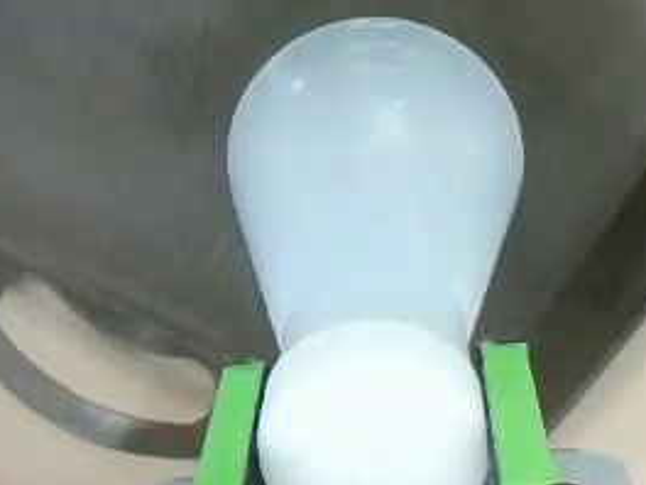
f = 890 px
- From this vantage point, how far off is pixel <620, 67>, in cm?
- 25.6 cm
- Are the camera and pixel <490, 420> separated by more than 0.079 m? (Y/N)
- Y
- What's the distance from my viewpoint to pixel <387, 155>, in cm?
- 18.9 cm
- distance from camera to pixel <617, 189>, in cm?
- 27.5 cm
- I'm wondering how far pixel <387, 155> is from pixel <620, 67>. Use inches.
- 4.2 in
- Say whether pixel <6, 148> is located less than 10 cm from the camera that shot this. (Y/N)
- N
